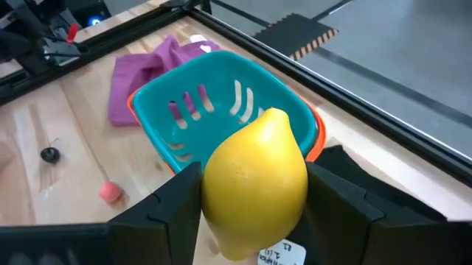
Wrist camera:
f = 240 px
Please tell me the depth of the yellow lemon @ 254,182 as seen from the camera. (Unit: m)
around 0.084 m

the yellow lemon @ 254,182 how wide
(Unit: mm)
around 44 mm

